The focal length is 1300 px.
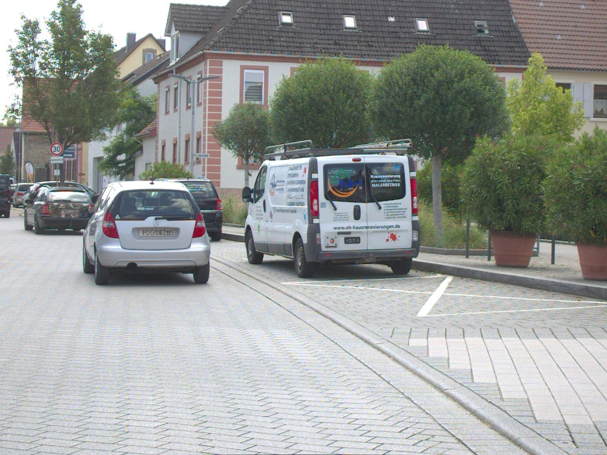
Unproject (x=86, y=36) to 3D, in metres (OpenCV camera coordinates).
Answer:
(-9.56, -8.34, 57.12)

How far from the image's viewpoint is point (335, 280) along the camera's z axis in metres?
21.0

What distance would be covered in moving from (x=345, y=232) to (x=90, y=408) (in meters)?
11.1

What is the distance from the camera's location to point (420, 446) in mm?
7923

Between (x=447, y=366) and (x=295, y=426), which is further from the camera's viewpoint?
(x=447, y=366)

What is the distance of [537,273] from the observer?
2117cm

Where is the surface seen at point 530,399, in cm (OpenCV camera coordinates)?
(166, 125, 950)

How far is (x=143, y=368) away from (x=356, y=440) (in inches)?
144

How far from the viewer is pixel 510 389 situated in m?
9.97

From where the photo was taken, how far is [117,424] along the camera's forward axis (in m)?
8.72

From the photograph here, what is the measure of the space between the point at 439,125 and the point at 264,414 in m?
18.1

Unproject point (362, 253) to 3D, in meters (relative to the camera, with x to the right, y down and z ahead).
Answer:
(0.93, 0.41, 20.28)

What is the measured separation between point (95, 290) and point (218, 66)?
37.9 metres

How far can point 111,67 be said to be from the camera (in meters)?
58.3

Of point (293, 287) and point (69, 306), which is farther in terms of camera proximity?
point (293, 287)

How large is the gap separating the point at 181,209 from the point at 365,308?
4033mm

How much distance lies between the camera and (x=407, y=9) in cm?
6020

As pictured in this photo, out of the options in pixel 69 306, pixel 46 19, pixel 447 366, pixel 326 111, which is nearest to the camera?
pixel 447 366

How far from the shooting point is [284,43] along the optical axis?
57417mm

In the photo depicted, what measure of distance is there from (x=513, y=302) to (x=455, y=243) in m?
9.15

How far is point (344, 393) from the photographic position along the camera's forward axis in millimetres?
10140

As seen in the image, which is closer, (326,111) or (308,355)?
(308,355)

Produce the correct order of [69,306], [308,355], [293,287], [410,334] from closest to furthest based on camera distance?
[308,355] < [410,334] < [69,306] < [293,287]
